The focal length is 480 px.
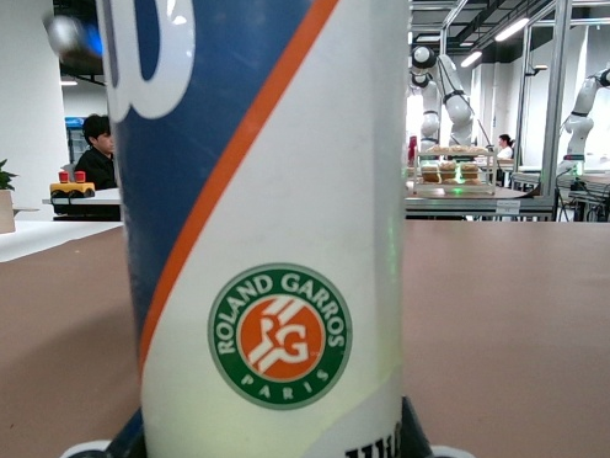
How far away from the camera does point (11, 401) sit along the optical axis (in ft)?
1.006

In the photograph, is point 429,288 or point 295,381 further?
point 429,288

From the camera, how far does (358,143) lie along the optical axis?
9.8cm

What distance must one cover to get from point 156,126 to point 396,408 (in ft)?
0.291

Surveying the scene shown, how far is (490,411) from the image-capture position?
29.1cm

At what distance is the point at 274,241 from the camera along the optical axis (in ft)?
0.316

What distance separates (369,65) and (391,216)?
1.30 inches

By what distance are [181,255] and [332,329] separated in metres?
0.036

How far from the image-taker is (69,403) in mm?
306

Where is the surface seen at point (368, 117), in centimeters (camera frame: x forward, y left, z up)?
(9.8, -1.3, 2.3)

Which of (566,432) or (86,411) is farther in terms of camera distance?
(86,411)

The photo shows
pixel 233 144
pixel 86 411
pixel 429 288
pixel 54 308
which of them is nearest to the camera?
pixel 233 144

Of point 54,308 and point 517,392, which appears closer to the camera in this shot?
point 517,392

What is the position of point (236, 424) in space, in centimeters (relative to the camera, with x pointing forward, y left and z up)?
(10.4, 1.5, -4.4)

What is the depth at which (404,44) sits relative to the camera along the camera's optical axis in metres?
0.104

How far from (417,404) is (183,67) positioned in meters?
0.273

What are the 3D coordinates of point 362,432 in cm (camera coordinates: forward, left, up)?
(11.1, -1.4, -4.9)

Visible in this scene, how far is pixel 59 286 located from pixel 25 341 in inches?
7.49

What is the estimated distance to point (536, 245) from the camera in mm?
837

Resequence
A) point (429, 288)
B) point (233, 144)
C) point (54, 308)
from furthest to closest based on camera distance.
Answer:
point (429, 288)
point (54, 308)
point (233, 144)

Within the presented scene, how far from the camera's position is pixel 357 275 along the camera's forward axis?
10.4 centimetres

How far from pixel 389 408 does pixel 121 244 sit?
84.2 centimetres

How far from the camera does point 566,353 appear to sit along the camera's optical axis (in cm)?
37.5
